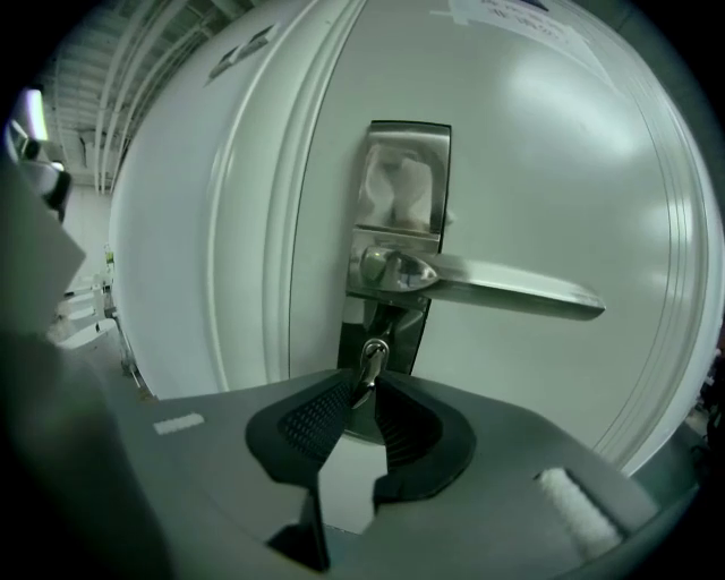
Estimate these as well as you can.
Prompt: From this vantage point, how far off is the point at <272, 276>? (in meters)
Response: 0.150 m.

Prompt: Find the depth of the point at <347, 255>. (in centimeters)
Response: Approximately 13.3 cm.

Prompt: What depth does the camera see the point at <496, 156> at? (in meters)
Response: Roughly 0.091 m from the viewpoint.

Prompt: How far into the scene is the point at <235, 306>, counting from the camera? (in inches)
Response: It's 6.4 in away.

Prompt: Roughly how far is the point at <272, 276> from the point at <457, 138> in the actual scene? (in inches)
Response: Somewhere around 7.8 in.

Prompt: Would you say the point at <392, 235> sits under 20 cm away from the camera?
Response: yes

